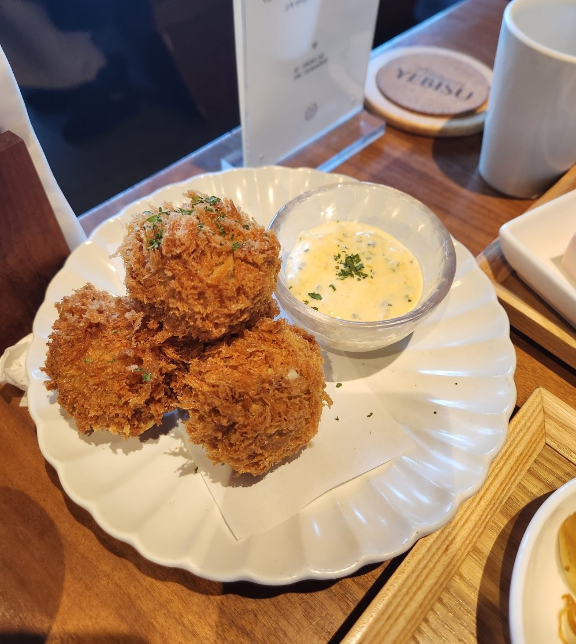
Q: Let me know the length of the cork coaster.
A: roughly 9.2cm
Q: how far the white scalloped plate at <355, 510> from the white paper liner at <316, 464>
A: roughly 2.7cm
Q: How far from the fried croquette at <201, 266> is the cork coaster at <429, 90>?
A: roughly 31.3cm
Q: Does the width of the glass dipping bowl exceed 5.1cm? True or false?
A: true
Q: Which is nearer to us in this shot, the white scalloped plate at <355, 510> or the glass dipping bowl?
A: the white scalloped plate
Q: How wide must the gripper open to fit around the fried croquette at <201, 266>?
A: roughly 6.3cm
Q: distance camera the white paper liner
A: roughly 30.1cm
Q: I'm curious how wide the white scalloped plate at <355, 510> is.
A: roughly 21.0cm
